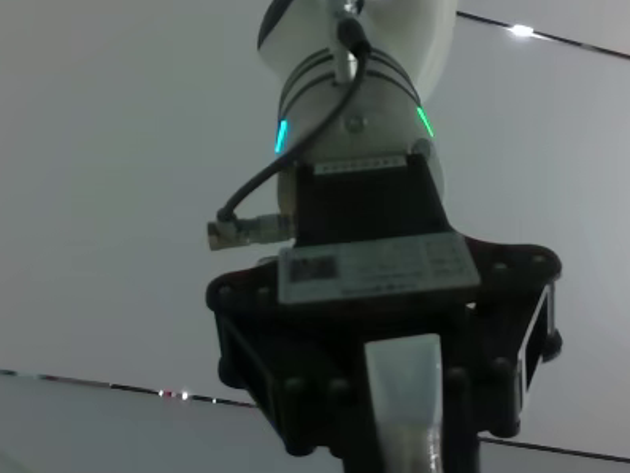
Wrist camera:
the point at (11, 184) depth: 79 centimetres.
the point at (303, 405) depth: 27 centimetres.
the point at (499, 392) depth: 27 centimetres.
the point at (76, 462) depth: 78 centimetres.
